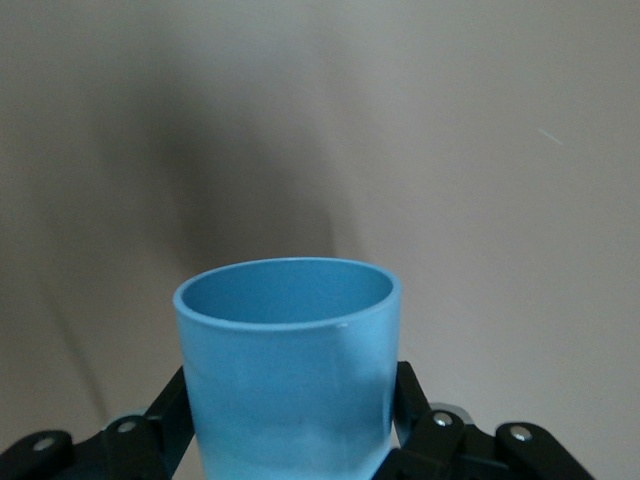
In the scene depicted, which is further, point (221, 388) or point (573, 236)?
point (573, 236)

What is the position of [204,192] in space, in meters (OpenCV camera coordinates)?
(-0.069, -0.029, 0.227)

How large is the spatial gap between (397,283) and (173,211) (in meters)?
0.14

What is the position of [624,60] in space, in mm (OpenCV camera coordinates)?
(179, -107, 228)

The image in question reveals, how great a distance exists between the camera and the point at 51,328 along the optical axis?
0.738ft

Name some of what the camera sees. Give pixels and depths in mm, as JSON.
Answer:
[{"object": "light-blue cup", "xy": [288, 375], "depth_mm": 104}]

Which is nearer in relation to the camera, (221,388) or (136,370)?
(221,388)

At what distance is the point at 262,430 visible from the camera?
0.356ft

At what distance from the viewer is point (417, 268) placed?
0.23 m

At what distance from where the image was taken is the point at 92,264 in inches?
8.83

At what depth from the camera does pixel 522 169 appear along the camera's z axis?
8.94 inches

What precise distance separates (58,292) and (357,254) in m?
0.17

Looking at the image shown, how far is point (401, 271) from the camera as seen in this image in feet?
0.74

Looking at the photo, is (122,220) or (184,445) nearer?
(184,445)

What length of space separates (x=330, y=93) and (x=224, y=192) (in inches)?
3.39

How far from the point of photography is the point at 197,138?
229 millimetres

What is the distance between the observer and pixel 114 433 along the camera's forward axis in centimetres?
10.7

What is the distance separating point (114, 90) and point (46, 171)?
2.48 inches
